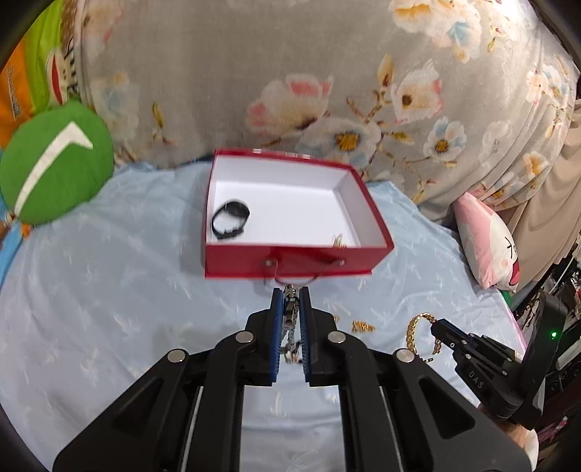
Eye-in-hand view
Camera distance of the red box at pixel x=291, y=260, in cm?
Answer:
From the lens, the red box at pixel x=291, y=260 is about 34.6cm away.
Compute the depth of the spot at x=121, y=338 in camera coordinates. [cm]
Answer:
From the lens, the spot at x=121, y=338 is about 22.2cm away.
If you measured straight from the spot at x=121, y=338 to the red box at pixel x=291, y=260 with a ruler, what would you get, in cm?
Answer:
From the spot at x=121, y=338 to the red box at pixel x=291, y=260 it is 28.9cm.
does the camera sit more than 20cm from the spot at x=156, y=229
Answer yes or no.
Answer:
Yes
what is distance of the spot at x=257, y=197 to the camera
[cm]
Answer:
The spot at x=257, y=197 sits 49.1cm from the camera.
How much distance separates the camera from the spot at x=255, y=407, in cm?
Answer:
The distance between the lens and the spot at x=255, y=407 is 21.7cm.
